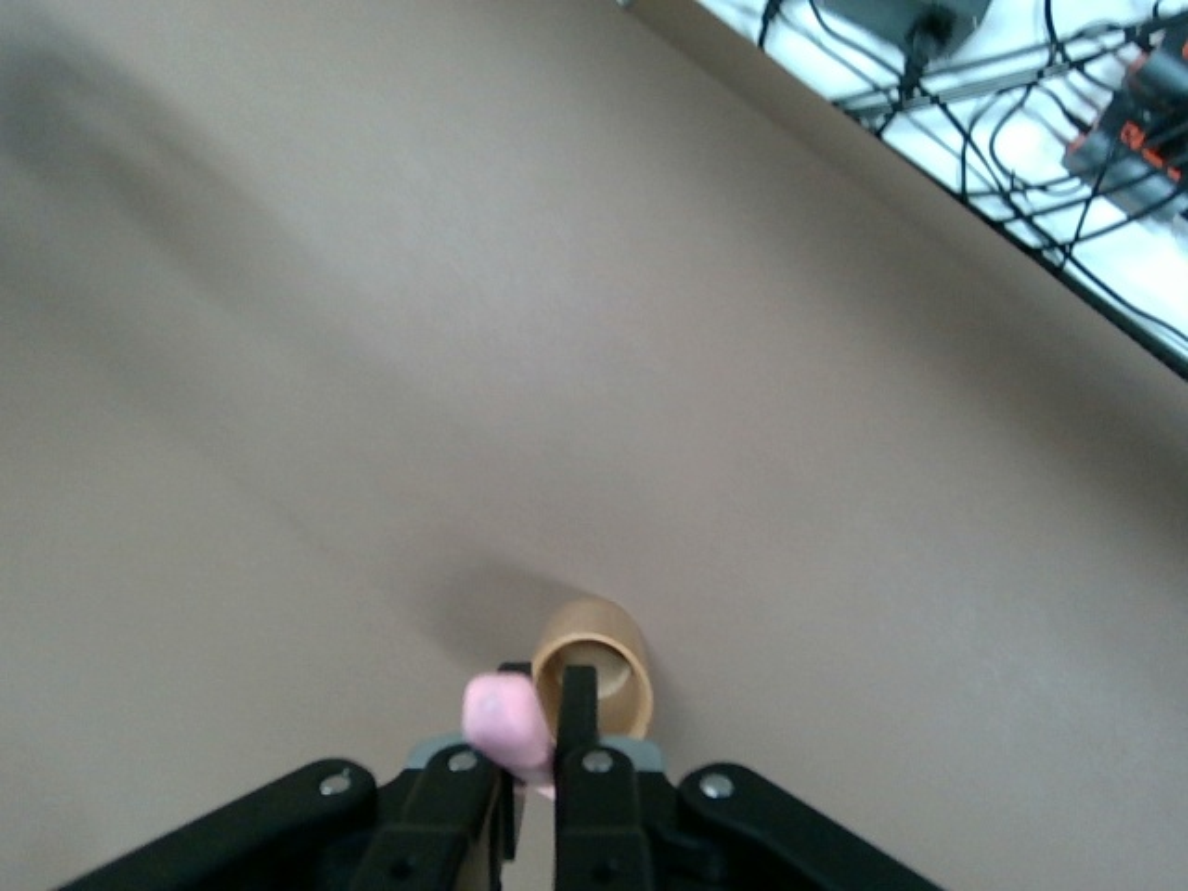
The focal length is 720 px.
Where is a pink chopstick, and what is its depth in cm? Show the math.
Pixel: (505, 726)
Edge pixels: (506, 769), (510, 673)
Apparent size = √((510 − 506)² + (769 − 673)²) = 96 px
True size ≈ 1.7 cm
Depth = focal length × true size ÷ apparent size = 720 × 1.7 ÷ 96 = 12.8 cm
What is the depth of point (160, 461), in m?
0.566
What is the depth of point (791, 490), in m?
0.564
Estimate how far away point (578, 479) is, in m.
0.565
